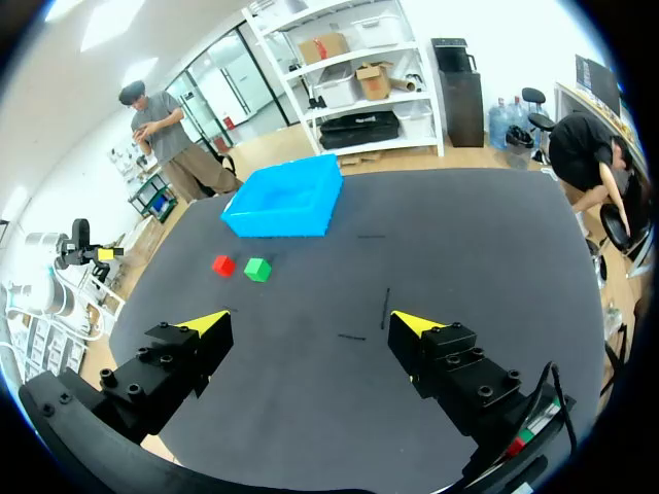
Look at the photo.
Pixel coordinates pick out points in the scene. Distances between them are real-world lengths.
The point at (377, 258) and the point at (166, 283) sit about 55 cm from each other.
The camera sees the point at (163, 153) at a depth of 111 cm.
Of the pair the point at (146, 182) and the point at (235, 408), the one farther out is the point at (146, 182).
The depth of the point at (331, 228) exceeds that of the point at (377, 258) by 8 cm.
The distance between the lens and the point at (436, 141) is 144 cm.
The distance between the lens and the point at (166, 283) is 49 cm.
